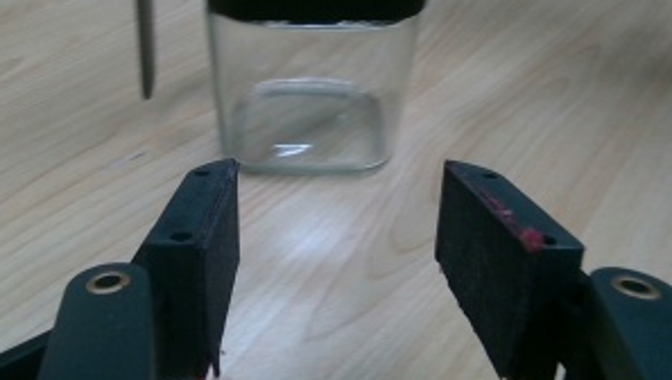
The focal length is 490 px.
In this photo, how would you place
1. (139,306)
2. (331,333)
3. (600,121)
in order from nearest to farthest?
(139,306) → (331,333) → (600,121)

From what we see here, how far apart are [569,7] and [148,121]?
279 millimetres

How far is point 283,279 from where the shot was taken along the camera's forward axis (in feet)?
0.534

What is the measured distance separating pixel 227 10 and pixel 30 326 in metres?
0.114

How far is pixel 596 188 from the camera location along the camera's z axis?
206 millimetres

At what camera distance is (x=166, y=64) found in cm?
25.2

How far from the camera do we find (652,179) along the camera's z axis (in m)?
0.212

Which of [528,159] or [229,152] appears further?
[528,159]

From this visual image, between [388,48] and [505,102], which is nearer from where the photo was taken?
[388,48]

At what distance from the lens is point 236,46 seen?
0.159 meters

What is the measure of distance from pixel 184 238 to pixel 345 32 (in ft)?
0.336

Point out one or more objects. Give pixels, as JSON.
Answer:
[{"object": "glass jar", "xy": [315, 48]}]

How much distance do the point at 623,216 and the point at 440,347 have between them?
97mm

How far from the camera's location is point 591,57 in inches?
11.21

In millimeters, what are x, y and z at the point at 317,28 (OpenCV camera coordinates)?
(-6, -51, 152)

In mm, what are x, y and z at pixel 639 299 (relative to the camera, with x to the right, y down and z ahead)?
(39, 14, 67)

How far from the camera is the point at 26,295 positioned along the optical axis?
150 millimetres

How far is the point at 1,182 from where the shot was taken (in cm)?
18.3
